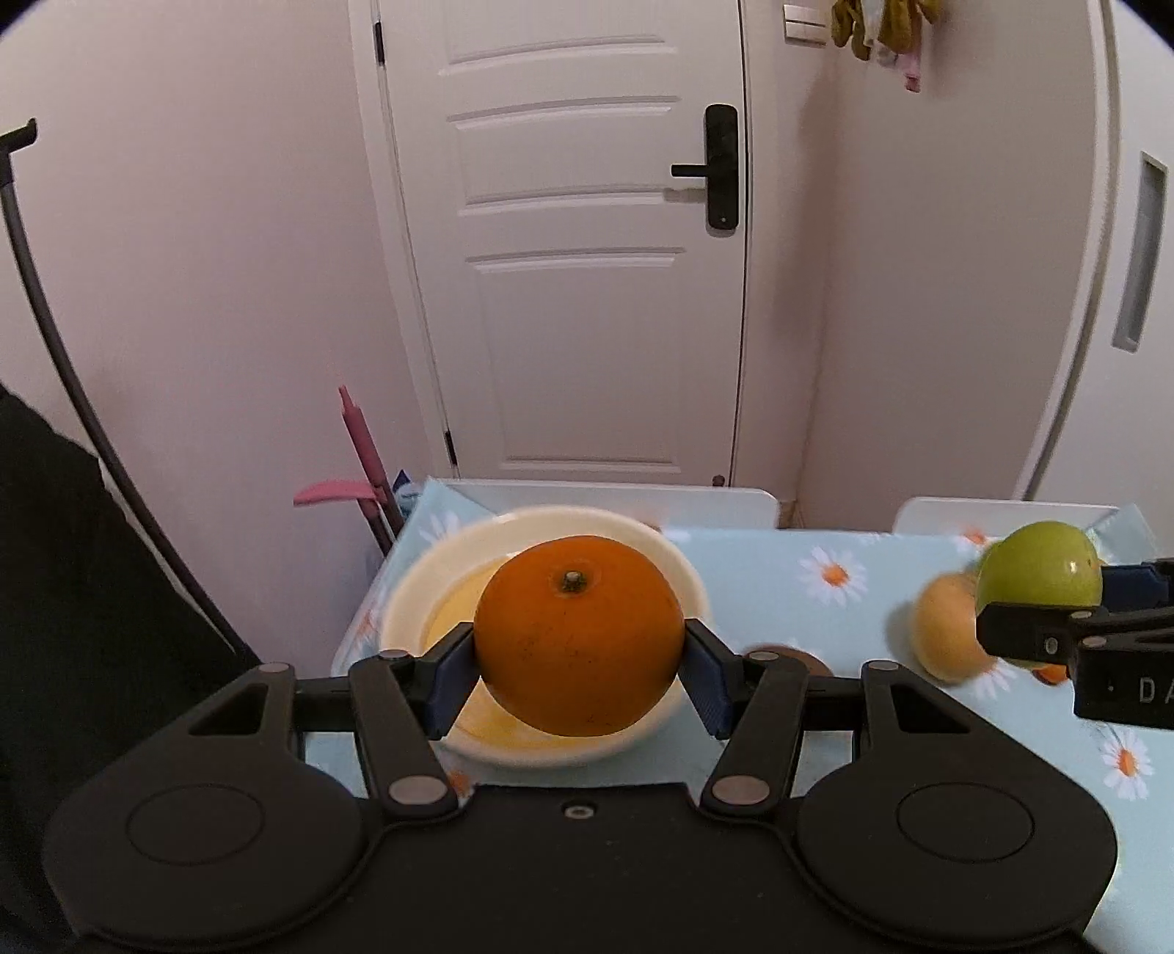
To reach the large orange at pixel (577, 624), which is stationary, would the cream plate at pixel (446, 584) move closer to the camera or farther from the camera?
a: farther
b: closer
b
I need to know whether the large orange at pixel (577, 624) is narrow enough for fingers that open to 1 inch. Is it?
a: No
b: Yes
a
